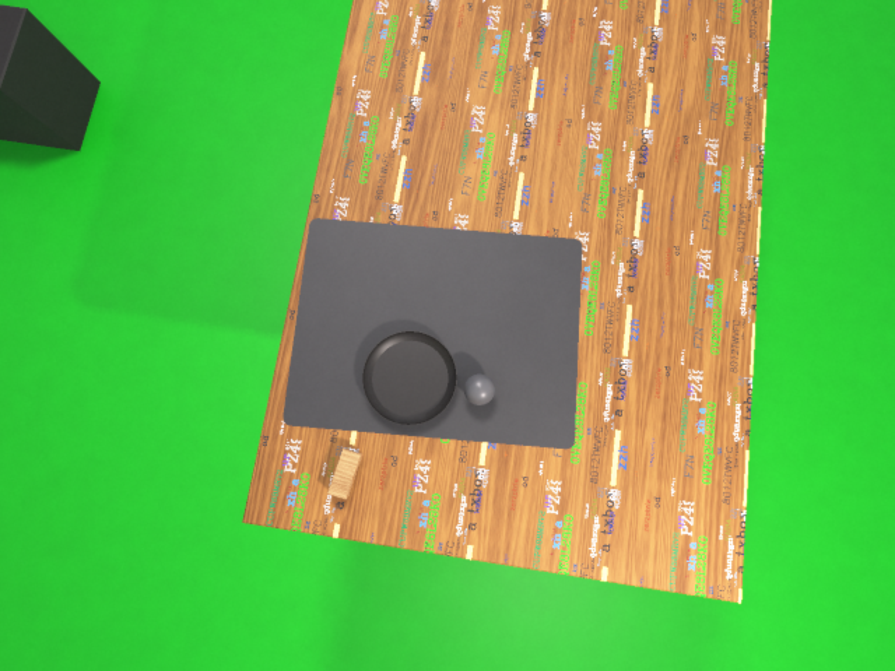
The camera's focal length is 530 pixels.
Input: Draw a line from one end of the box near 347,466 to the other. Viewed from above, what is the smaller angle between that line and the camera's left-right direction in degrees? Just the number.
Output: 72
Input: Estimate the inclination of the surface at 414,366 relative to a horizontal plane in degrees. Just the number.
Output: 0
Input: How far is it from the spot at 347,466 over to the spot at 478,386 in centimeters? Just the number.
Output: 20.7
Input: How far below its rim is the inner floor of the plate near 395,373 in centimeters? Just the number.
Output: 1.2
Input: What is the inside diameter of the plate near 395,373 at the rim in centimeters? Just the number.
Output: 13.1
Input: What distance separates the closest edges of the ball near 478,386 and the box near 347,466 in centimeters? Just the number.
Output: 16.3
